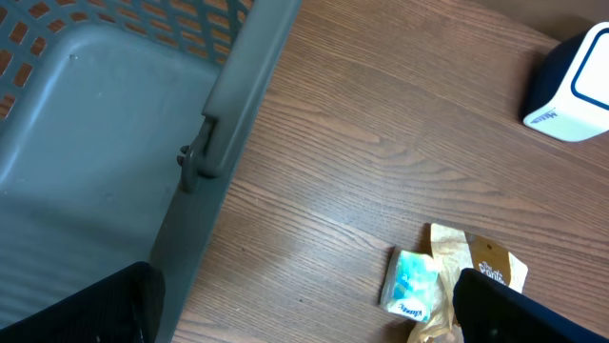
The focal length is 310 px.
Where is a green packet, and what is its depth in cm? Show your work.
Location: (409, 289)
Edges: (402, 315), (419, 254)
Size in the image = √((419 - 402)² + (315 - 254)²) = 63 px
True size ≈ 7.2 cm
Distance from the camera = focal length · true size / size in the image = 310 · 7.2 / 63 = 35.4 cm
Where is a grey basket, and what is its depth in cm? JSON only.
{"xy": [119, 66], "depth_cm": 37.8}
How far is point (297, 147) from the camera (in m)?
0.392
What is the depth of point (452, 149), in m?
0.416
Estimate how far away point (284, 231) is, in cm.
37.6
